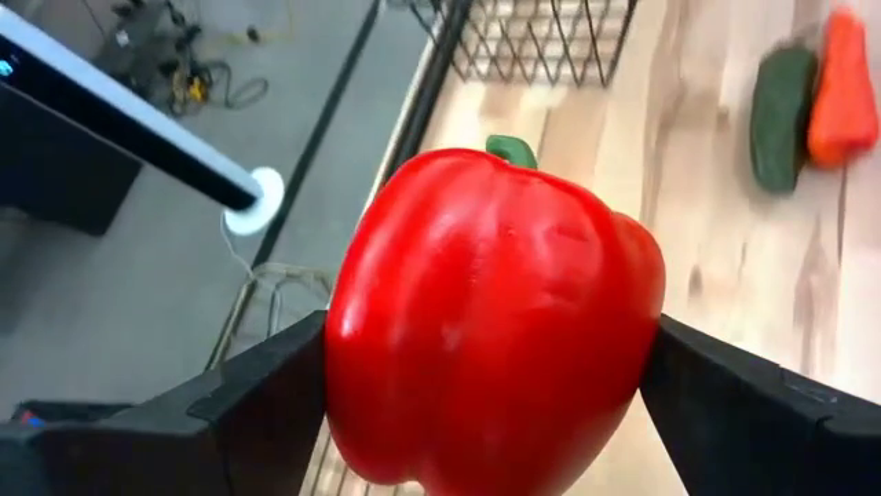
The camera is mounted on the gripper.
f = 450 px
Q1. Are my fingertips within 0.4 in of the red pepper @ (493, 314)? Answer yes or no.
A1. No.

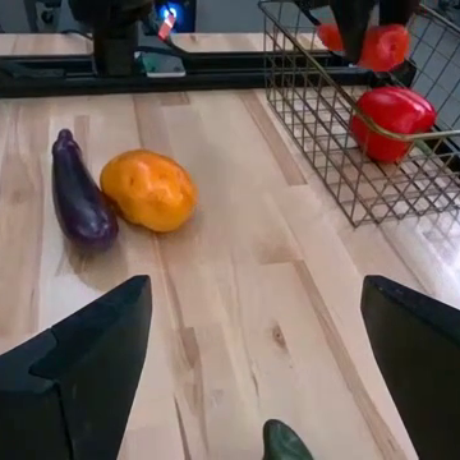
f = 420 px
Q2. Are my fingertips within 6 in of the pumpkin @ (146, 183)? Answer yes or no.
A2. No.

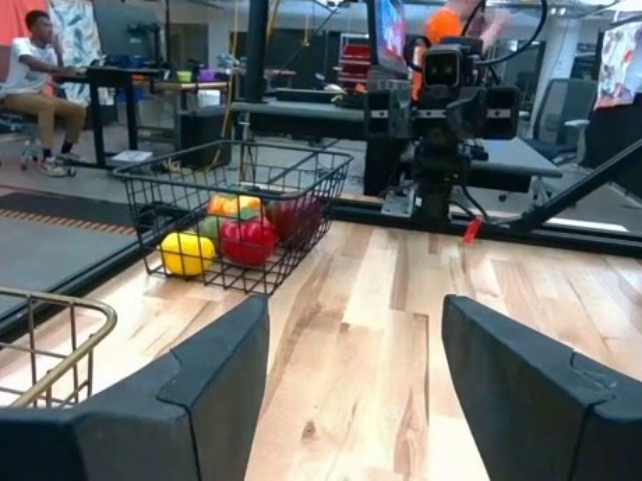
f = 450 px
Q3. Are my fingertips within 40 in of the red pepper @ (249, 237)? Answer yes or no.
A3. Yes.

